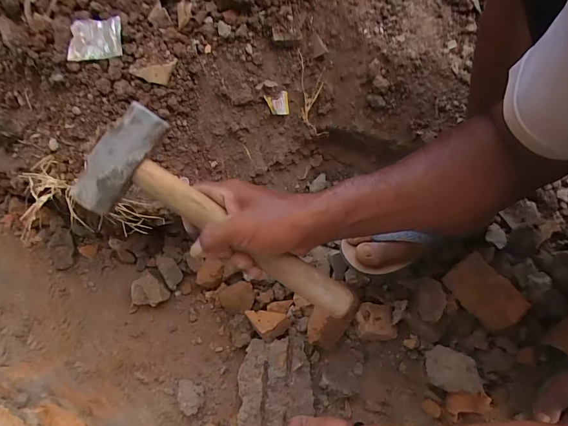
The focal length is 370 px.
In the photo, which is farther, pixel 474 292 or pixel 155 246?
pixel 155 246

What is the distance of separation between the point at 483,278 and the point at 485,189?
0.22 meters

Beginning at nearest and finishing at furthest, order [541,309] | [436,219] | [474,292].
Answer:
[436,219]
[474,292]
[541,309]

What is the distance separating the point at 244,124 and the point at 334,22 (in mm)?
196

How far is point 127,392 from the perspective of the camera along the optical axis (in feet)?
2.08

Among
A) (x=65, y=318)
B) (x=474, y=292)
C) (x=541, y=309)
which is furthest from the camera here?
(x=65, y=318)

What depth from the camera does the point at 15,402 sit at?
1.777 feet

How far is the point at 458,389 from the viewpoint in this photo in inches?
20.88

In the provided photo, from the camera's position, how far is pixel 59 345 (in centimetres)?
68.2

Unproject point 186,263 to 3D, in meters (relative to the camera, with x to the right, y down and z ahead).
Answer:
(-0.179, 0.092, 0.688)

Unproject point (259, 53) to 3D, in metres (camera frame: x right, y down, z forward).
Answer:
(-0.033, -0.226, 0.523)

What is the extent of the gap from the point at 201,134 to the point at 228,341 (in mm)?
357

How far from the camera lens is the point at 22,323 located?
2.324 feet

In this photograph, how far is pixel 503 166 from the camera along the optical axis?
35.3 cm

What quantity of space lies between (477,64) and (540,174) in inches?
6.15

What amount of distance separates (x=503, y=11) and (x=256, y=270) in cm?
38.1

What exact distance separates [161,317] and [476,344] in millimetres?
541

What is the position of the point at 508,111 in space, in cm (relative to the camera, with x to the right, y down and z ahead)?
(20.3, -9.1, 32.0)

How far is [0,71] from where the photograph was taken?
62.6 centimetres

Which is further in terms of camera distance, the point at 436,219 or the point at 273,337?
the point at 273,337

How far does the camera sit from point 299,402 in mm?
577

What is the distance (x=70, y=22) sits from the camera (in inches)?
22.03

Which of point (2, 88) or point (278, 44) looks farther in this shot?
point (2, 88)
